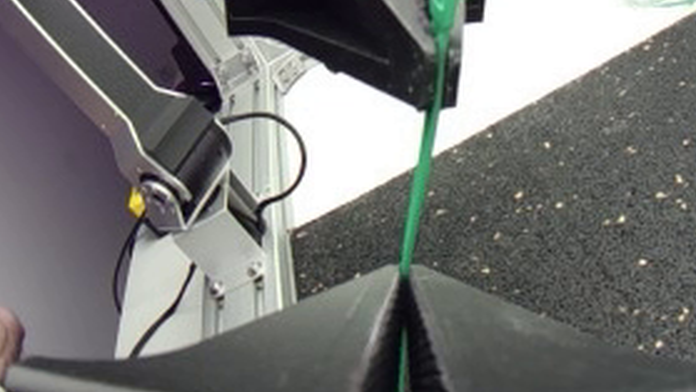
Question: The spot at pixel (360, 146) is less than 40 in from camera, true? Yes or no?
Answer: Yes.

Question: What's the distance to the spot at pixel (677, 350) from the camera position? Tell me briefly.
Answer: About 10.4 in from the camera.

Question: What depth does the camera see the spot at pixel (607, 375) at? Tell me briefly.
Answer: About 1.8 in from the camera.

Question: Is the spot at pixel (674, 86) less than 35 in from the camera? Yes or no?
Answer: Yes.

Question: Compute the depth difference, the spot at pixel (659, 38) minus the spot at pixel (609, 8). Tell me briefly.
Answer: Looks like -3.4 in.

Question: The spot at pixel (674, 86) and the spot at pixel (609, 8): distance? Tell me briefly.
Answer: About 6.9 in apart.

